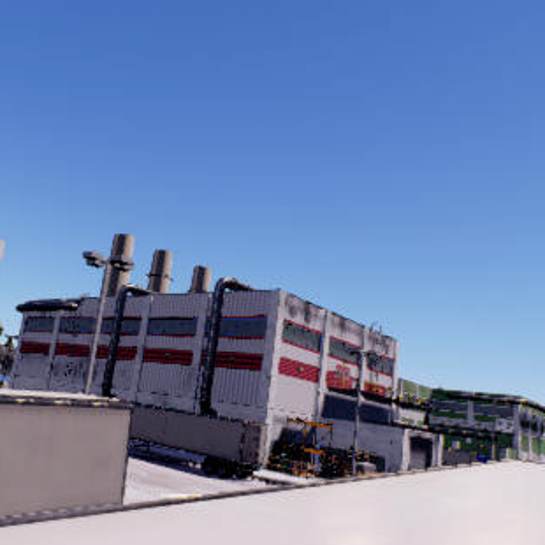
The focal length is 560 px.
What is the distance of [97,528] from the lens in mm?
2680

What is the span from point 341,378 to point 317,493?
5070cm

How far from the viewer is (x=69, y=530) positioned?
8.47 ft

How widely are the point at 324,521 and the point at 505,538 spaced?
114 centimetres

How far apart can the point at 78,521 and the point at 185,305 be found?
52833mm

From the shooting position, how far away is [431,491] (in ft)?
17.5

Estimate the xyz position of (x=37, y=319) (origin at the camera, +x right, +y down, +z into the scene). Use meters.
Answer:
(-30.84, 6.33, 69.26)

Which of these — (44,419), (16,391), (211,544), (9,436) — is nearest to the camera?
(211,544)

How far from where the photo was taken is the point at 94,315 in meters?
62.8

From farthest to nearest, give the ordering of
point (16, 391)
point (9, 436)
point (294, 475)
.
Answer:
point (294, 475), point (16, 391), point (9, 436)

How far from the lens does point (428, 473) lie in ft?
21.8

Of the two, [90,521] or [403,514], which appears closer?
[90,521]

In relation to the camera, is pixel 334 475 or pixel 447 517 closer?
pixel 447 517

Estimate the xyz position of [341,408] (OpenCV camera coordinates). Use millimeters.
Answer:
(6366, 13708, 57010)

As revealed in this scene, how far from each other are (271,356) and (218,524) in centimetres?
4478

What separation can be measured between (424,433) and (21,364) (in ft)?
160

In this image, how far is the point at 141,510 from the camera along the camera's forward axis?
316 centimetres

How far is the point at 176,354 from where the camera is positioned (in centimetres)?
5383

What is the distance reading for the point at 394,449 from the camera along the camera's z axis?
4807cm

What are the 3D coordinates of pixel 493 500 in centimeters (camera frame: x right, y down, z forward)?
(188, 203, 528)

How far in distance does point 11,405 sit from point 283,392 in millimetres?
38124

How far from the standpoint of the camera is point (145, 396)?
5470 centimetres

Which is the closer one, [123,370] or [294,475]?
[294,475]
